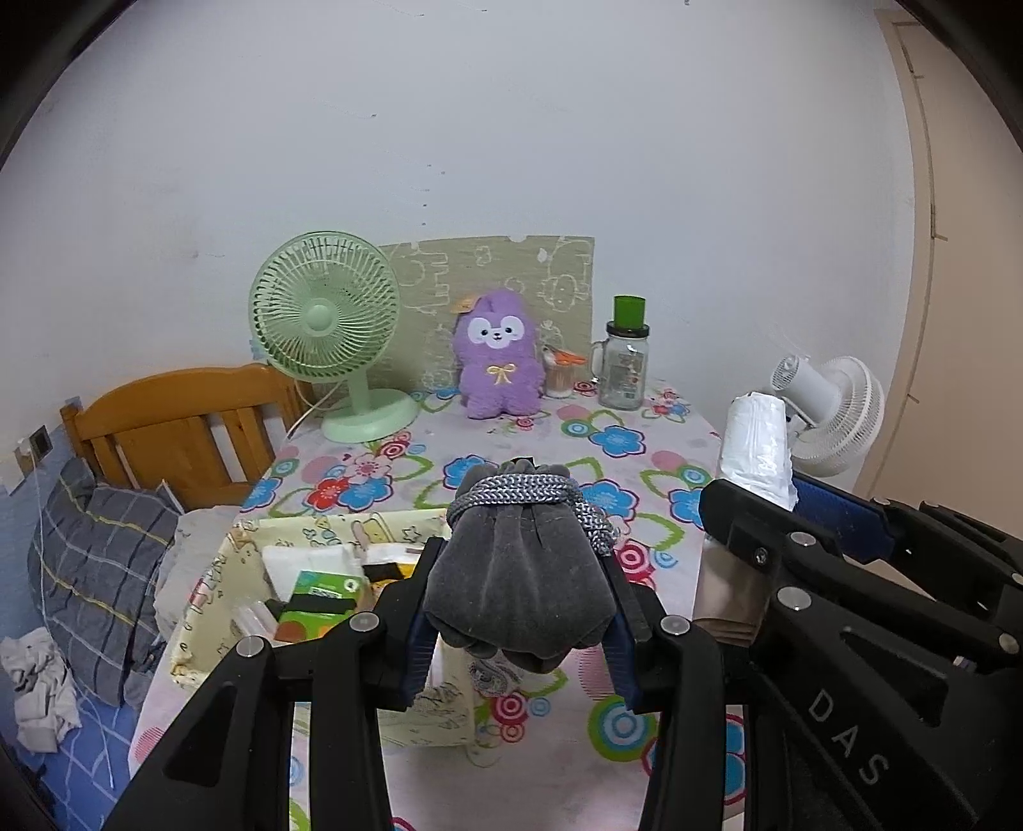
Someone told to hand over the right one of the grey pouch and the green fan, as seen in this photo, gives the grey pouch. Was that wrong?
no
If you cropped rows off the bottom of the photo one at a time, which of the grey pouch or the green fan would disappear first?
the grey pouch
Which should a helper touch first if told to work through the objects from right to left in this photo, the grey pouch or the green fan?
the grey pouch
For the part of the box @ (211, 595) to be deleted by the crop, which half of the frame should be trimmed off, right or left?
left
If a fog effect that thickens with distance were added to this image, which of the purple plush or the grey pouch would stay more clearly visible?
the grey pouch
